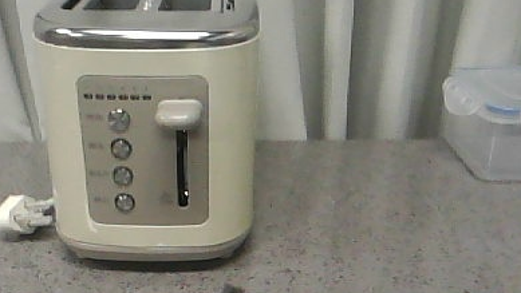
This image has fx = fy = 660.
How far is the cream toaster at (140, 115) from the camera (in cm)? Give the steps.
Actual size ~ 14.0 cm
Edge pixels: (44, 115), (255, 115)
Apparent size = 255 - 44 = 211 px
Depth = focal length * actual size / apparent size = 660 * 14.0 / 211 = 43.8 cm
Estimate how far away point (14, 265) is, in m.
0.496
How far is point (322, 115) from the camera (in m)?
0.713
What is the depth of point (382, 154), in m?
0.672
